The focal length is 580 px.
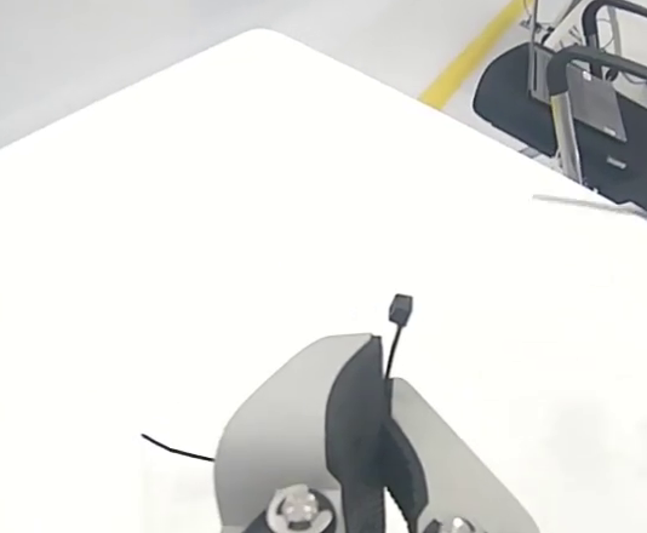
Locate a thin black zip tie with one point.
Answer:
(399, 307)

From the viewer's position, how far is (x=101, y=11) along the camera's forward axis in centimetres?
208.3

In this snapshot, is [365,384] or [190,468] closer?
[365,384]

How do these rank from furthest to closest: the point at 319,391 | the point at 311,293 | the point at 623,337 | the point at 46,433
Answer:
the point at 623,337
the point at 311,293
the point at 46,433
the point at 319,391

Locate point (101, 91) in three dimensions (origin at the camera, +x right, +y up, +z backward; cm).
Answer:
(-60.9, 47.3, -174.9)

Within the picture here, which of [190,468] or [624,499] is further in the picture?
[624,499]

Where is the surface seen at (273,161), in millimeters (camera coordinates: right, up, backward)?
(-43, 90, -542)

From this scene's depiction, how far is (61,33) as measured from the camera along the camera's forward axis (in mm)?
1917

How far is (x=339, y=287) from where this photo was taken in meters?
0.440

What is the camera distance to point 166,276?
1.324ft

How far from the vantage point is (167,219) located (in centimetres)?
44.6

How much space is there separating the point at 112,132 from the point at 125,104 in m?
0.047

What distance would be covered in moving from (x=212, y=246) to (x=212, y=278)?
0.033 meters

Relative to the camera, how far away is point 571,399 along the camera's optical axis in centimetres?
41.2

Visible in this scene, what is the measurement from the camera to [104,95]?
68.39 inches

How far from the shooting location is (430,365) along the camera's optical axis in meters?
0.404

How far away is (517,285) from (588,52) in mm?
727

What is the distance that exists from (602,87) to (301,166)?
103.8 centimetres
